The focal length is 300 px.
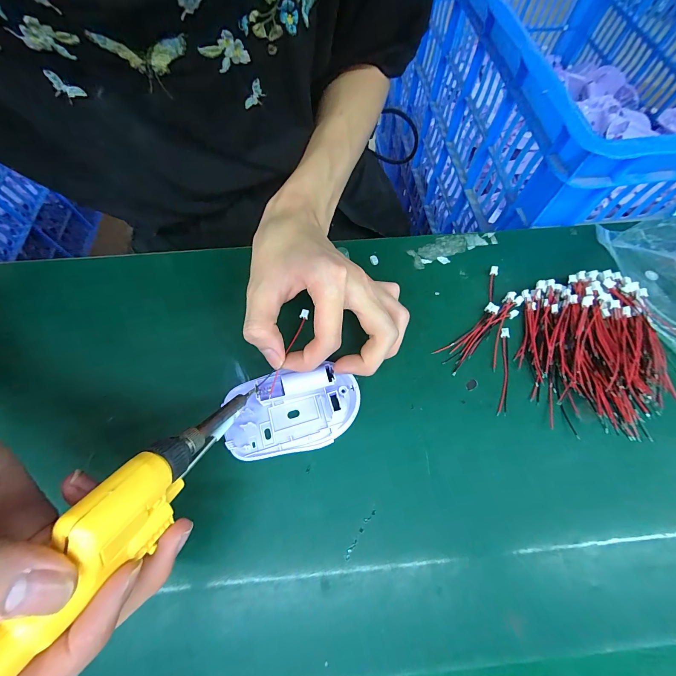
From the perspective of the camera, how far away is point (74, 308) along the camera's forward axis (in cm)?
25.7

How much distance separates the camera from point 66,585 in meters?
0.099

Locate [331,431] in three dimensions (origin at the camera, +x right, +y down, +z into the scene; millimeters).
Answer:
(-4, 66, 215)

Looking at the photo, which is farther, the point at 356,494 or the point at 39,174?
the point at 39,174

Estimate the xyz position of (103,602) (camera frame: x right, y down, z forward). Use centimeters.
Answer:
(-8.7, 9.7, 11.2)

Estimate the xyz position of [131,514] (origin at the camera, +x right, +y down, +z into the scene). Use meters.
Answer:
(-0.079, 0.068, 0.116)

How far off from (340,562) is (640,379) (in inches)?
9.33

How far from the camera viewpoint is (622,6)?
568 millimetres

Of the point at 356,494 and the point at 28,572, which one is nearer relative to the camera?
the point at 28,572

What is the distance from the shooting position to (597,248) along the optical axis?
277 mm

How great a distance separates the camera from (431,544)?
189 mm

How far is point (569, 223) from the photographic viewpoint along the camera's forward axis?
12.24 inches

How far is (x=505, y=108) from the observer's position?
0.322 metres

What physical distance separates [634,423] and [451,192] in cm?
39.5

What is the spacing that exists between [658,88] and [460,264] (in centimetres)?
64.4

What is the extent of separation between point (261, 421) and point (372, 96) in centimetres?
31.5

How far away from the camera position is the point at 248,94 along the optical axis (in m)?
0.241

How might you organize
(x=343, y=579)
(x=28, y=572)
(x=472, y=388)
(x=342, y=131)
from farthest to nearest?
(x=342, y=131) > (x=472, y=388) > (x=343, y=579) > (x=28, y=572)

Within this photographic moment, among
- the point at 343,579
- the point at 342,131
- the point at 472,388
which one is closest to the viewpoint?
the point at 343,579

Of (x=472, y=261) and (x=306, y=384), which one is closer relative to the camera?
(x=306, y=384)

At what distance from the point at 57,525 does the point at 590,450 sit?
29.4cm

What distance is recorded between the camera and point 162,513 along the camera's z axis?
0.447ft

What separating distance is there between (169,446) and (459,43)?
562mm
